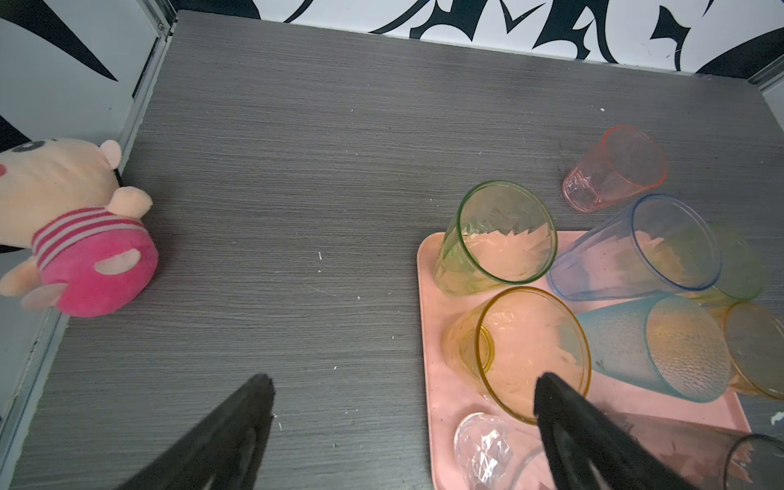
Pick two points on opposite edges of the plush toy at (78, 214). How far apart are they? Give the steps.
Actual size ≈ 16.7 cm
Opposite edges: (78, 140), (78, 316)
Size in the image = 316 - 140 = 176 px
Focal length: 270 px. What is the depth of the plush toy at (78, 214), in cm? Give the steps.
Distance from the camera = focal length × actual size / size in the image = 270 × 16.7 / 176 = 25.6 cm
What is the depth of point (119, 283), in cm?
24.7
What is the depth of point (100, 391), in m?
0.264
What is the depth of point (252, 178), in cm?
35.9
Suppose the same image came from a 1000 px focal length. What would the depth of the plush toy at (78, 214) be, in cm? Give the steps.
Distance from the camera = focal length × actual size / size in the image = 1000 × 16.7 / 176 = 94.9 cm
